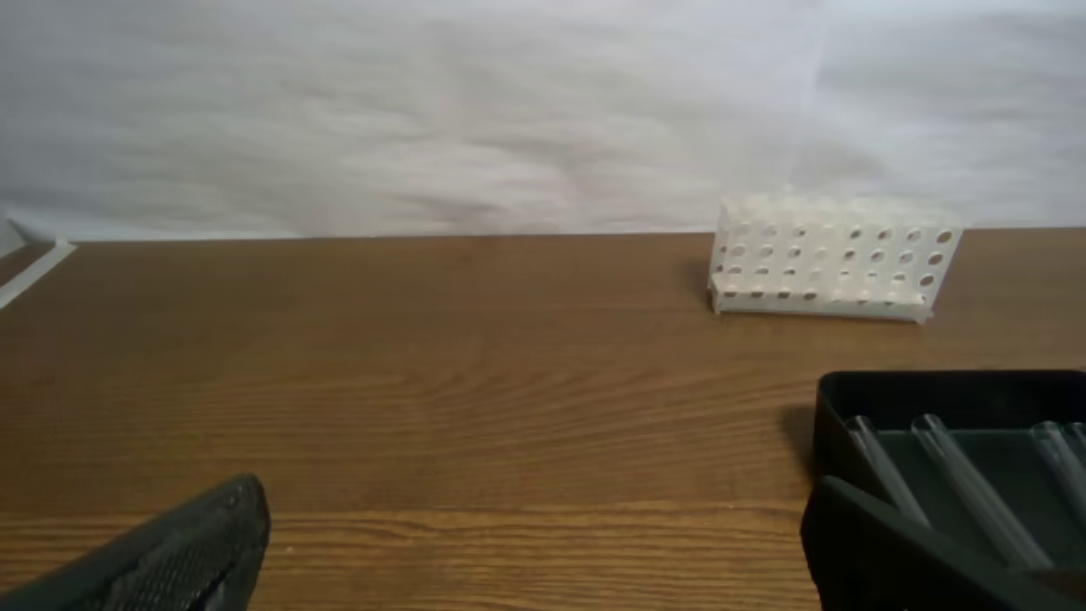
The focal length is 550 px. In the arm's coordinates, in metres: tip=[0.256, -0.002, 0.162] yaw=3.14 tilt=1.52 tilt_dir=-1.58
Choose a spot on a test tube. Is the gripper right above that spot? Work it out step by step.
Test tube: pixel (1012, 540)
Where the gripper would land: below the image
Offset right in the image ≈ 0.241 m
Offset up in the image ≈ 0.123 m
Image right, in the arm's axes = (cos(yaw), sin(yaw)) = (cos(3.14), sin(3.14)) = (-1.000, 0.002)
Image up, in the arm's axes = (-sin(yaw), cos(yaw)) = (-0.002, -1.000)
Move = offset right × image right + offset up × image up = 0.241 × (-1.000, 0.002) + 0.123 × (-0.002, -1.000) = (-0.241, -0.123) m
Target = tip + move = (0.256, -0.002) + (-0.241, -0.123) = (0.015, -0.125) m
Length of the move = √((-0.241)² + (-0.123)²) = 0.271 m
Lined up (within 0.02 m)? 0.271 ≥ 0.02, so no
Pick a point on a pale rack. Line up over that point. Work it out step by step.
Pale rack: pixel (817, 255)
Where the gripper would land: below the image
Offset right in the image ≈ 0.225 m
Offset up in the image ≈ 0.353 m
Image right, in the arm's axes = (cos(yaw), sin(yaw)) = (cos(3.14), sin(3.14)) = (-1.000, 0.002)
Image up, in the arm's axes = (-sin(yaw), cos(yaw)) = (-0.002, -1.000)
Move = offset right × image right + offset up × image up = 0.225 × (-1.000, 0.002) + 0.353 × (-0.002, -1.000) = (-0.226, -0.353) m
Target = tip + move = (0.256, -0.002) + (-0.226, -0.353) = (0.030, -0.355) m
Length of the move = √((-0.226)² + (-0.353)²) = 0.419 m
Already lined up (within 0.02 m)? 0.419 ≥ 0.02, so no
